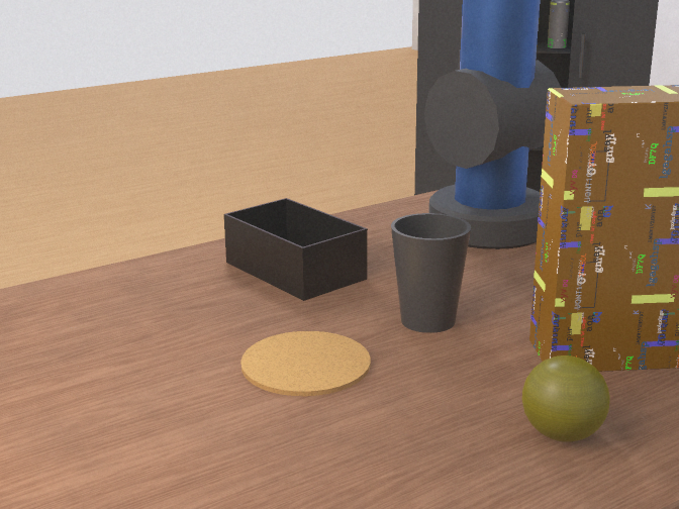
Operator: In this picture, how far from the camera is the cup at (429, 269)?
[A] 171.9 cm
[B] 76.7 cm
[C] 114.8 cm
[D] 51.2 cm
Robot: B
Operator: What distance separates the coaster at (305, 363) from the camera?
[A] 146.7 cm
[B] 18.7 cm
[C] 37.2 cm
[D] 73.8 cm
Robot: D
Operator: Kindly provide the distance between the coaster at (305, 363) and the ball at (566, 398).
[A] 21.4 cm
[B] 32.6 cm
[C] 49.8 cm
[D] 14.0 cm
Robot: A
